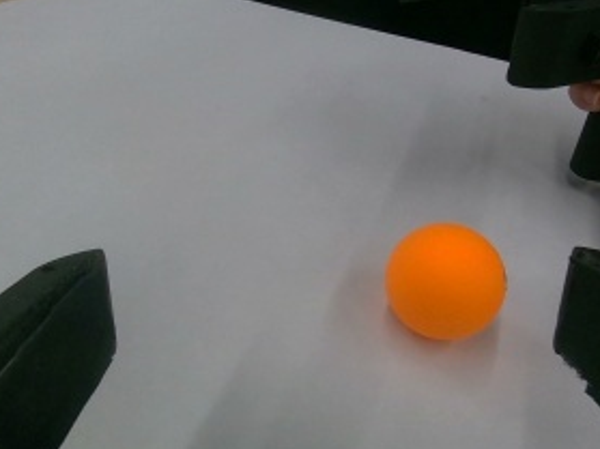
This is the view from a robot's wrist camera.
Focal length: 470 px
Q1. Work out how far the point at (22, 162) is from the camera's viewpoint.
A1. 22.1 centimeters

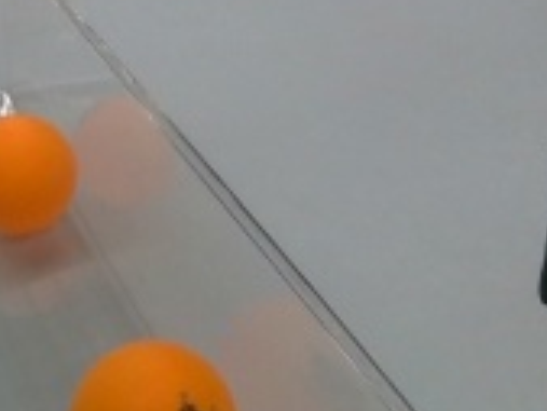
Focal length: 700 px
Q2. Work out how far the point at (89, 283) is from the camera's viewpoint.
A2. 22.8 centimeters

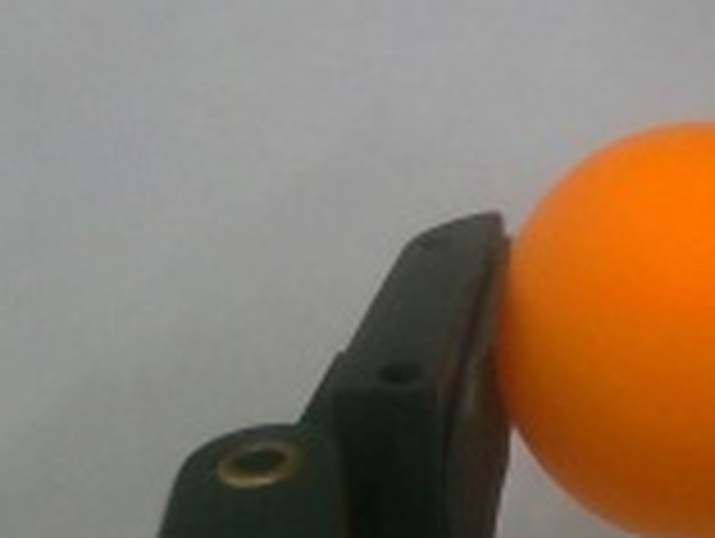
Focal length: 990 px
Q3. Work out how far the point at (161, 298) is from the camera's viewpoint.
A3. 16.9 centimeters

